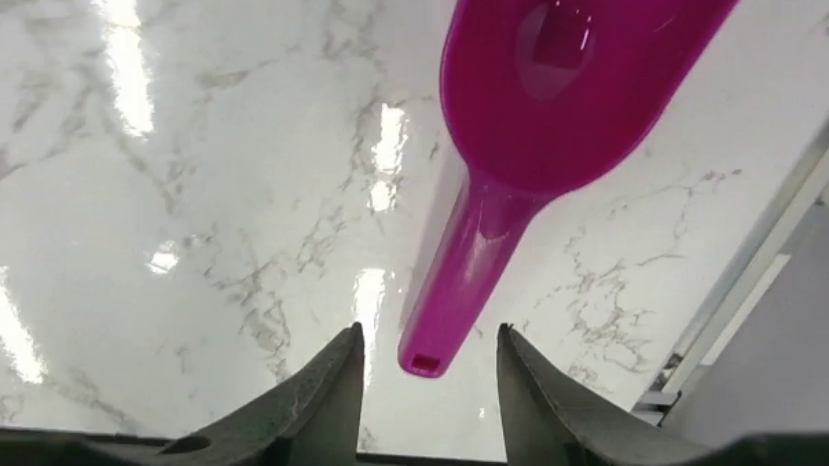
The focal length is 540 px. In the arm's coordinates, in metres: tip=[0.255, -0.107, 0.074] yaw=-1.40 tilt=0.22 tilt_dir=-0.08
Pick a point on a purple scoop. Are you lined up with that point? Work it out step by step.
Purple scoop: pixel (575, 40)
Where the gripper would land: (420, 212)
Gap right in the picture ~ 0.039 m
Gap up in the picture ~ 0.072 m
Picture right, in the arm's axes = (cos(yaw), sin(yaw)) = (cos(-1.40), sin(-1.40)) = (0.170, -0.985)
Picture up, in the arm's axes = (-sin(yaw), cos(yaw)) = (0.985, 0.170)
Move = gap right * picture right + gap up * picture up = 0.039 * (0.170, -0.985) + 0.072 * (0.985, 0.170) = (0.078, -0.026) m
Target = tip + move = (0.255, -0.107) + (0.078, -0.026) = (0.333, -0.133) m
Length of the move = sqrt(0.078**2 + (-0.026)**2) = 0.082 m
Lined up (within 0.02 m)? 0.082 >= 0.02, so no
